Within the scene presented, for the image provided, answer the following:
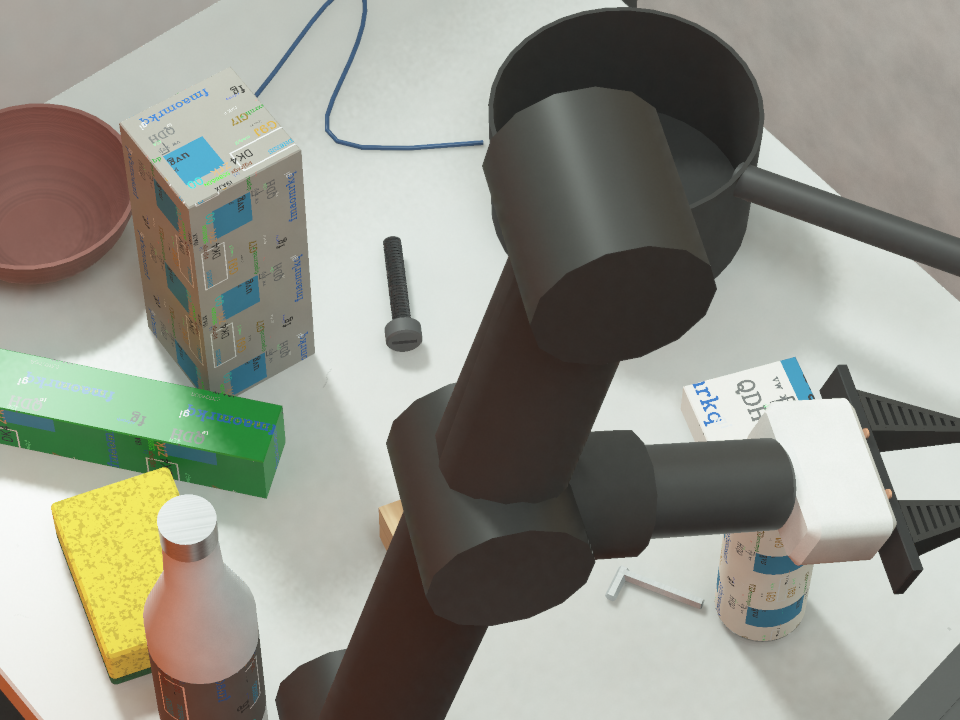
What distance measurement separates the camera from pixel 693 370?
186.6cm

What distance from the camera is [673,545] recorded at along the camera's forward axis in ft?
5.882

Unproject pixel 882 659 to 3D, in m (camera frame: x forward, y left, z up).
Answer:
(1.749, -0.232, -0.173)

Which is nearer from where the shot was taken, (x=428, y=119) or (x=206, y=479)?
(x=206, y=479)

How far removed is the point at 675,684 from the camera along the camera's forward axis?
1.739 m

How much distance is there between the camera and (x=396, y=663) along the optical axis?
144.7 centimetres

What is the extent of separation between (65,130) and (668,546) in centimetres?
47.4

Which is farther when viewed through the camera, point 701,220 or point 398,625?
point 701,220

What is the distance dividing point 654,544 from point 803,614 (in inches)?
3.92

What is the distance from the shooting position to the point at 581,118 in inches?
48.16

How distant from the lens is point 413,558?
54.84 inches

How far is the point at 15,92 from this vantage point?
7.261ft

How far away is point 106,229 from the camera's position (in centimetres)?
191.2

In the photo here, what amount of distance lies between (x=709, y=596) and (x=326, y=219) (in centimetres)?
36.2

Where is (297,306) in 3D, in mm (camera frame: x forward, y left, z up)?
(1821, 110, 32)

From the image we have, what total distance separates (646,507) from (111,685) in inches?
18.93

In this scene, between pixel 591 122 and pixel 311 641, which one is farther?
pixel 311 641
